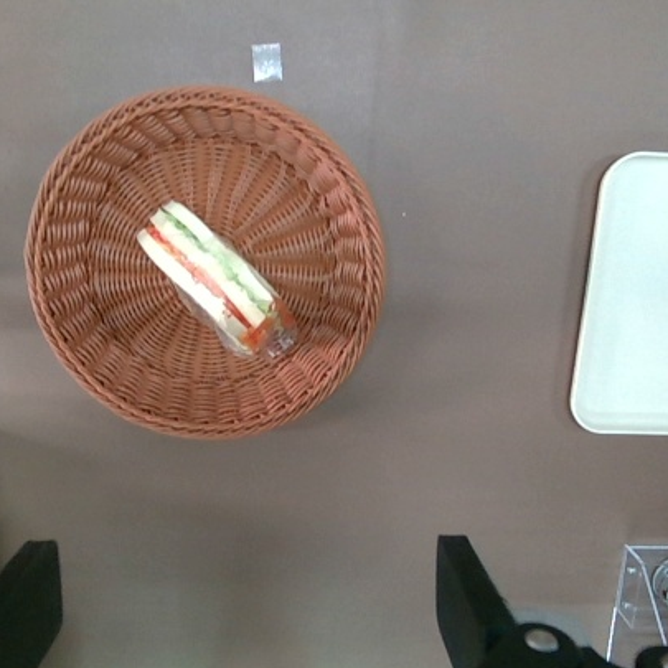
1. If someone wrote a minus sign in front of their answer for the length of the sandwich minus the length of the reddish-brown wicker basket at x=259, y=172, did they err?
no
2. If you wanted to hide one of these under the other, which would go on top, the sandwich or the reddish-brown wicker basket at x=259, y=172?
the reddish-brown wicker basket
